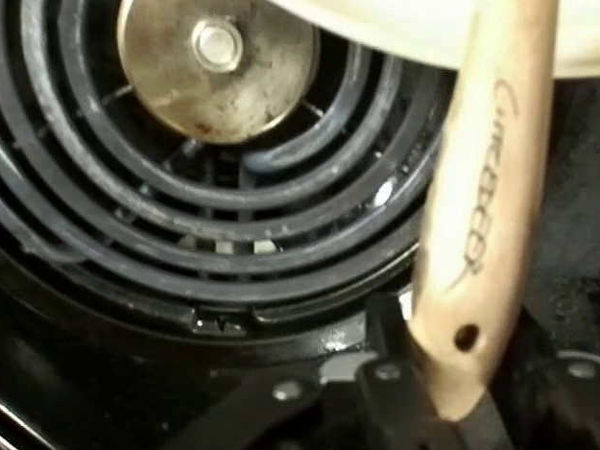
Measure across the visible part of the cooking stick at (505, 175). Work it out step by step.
True span ≈ 2.1 cm
Opposite edges: (438, 162), (543, 183)
Apparent span = sqrt((543 - 438)^2 + (183 - 162)^2) = 107 px
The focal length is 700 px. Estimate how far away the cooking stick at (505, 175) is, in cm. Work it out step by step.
Depth = focal length * true span / apparent span = 700 * 2.1 / 107 = 13.7 cm
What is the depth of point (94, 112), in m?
0.223
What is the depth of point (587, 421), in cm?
10.9
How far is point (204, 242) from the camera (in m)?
0.247
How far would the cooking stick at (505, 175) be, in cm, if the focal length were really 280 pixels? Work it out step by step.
Depth = focal length * true span / apparent span = 280 * 2.1 / 107 = 5.5 cm
